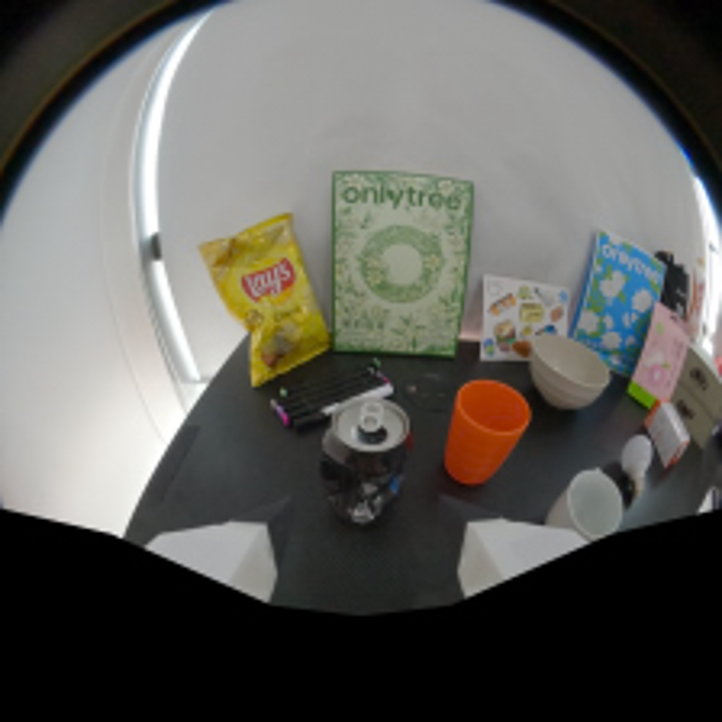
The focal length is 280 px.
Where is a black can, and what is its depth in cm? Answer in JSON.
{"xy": [365, 465], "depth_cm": 17.6}
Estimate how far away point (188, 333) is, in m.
0.54
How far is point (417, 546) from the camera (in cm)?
20.7
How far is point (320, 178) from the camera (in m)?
0.36
